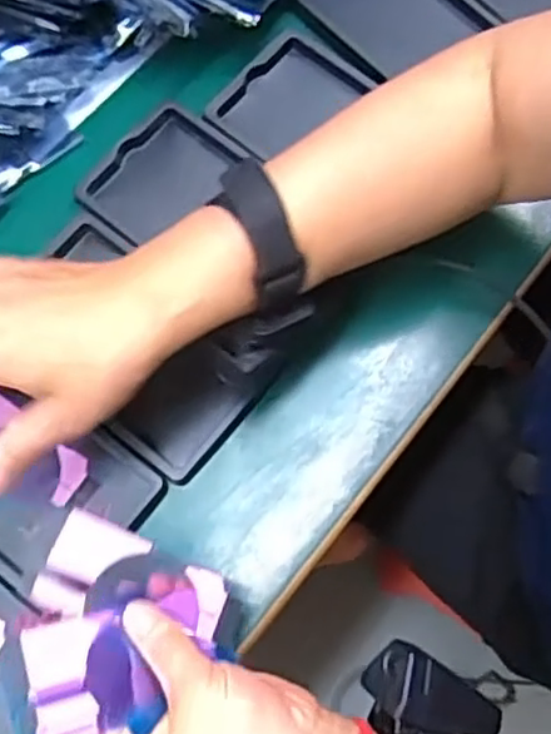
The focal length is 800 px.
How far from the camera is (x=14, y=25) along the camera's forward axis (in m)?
0.52

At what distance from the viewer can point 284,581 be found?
453mm

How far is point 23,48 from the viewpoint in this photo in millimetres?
517

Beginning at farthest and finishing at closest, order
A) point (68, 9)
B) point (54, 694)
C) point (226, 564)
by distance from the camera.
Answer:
point (68, 9) → point (226, 564) → point (54, 694)

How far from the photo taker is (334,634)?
1102 mm

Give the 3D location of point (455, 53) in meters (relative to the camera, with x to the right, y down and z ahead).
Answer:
(0.092, -0.160, 0.400)

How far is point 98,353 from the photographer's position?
35.8 cm

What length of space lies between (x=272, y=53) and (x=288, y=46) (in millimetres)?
13

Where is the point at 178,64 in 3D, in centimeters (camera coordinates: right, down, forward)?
(-6.7, -21.3, 56.2)

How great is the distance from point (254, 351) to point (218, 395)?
6.5cm

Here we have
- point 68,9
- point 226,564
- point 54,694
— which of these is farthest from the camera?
point 68,9

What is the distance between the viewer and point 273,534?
46.0 cm

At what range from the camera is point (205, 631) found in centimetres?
40.0

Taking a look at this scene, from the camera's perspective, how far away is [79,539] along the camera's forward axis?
1.284ft

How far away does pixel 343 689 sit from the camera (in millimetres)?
1068

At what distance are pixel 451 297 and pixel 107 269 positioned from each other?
216 millimetres

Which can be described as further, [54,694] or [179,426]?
[179,426]

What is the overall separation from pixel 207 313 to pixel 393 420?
0.519 ft

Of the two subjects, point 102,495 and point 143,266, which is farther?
point 102,495

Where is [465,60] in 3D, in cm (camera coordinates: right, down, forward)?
(9.6, -15.4, 39.3)

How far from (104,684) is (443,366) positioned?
257mm

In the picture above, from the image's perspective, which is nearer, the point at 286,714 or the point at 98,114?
the point at 286,714

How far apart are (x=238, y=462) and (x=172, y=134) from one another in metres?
0.22
